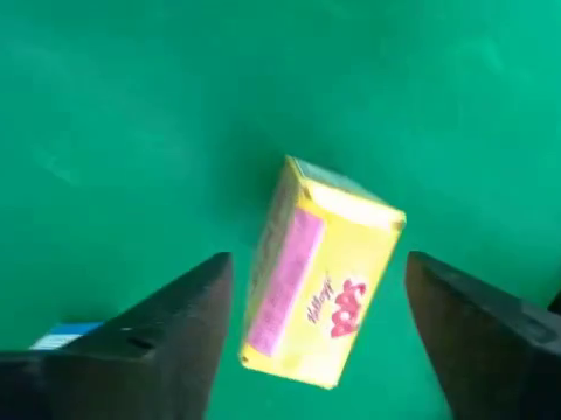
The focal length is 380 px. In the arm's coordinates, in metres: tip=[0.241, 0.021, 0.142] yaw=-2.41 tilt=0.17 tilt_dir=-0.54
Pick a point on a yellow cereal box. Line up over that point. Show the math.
Yellow cereal box: pixel (334, 228)
Spot straight below the gripper: (326, 250)
Gap right in the picture ≈ 0.002 m
Gap up in the picture ≈ 0.007 m
Picture right, in the arm's axes = (cos(yaw), sin(yaw)) = (cos(-2.41), sin(-2.41)) = (-0.744, -0.668)
Picture up, in the arm's axes = (-sin(yaw), cos(yaw)) = (0.668, -0.744)
Move = gap right * picture right + gap up * picture up = 0.002 * (-0.744, -0.668) + 0.007 * (0.668, -0.744) = (0.003, -0.007) m
Goal = tip + move = (0.241, 0.021) + (0.003, -0.007) = (0.244, 0.014) m
Distance to move = sqrt(0.003^2 + (-0.007)^2) = 0.008 m
Lined up before the move (within 0.02 m)? 0.008 < 0.02, so yes
